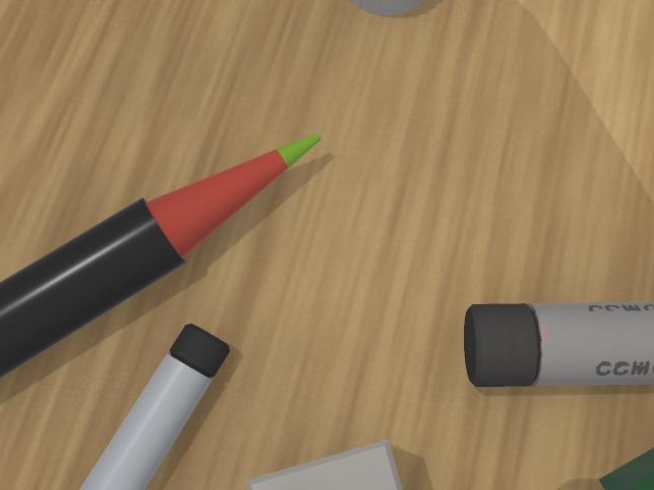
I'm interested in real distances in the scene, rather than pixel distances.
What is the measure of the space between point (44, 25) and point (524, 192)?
142mm

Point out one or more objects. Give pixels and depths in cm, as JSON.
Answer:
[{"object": "marker", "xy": [84, 280], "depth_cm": 15.2}]

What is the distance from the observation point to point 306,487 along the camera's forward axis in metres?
0.126

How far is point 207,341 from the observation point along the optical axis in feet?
0.500

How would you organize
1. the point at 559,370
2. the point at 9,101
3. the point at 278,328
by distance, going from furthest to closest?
the point at 9,101 > the point at 278,328 > the point at 559,370

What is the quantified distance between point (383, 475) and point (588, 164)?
0.099m

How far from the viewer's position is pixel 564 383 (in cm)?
14.6

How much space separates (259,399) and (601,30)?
5.42 inches

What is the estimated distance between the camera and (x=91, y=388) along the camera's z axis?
16.2cm

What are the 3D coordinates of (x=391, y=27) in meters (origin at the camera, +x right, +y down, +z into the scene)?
(0.018, -0.062, 0.189)

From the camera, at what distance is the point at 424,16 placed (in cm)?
18.9

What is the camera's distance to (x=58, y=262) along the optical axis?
0.153m

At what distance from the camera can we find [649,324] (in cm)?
14.2

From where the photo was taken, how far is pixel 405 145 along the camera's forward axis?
0.178 meters

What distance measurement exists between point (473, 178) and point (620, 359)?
0.059 meters

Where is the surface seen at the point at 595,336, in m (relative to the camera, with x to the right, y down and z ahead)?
(0.058, 0.020, 0.142)

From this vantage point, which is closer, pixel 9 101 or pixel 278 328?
pixel 278 328
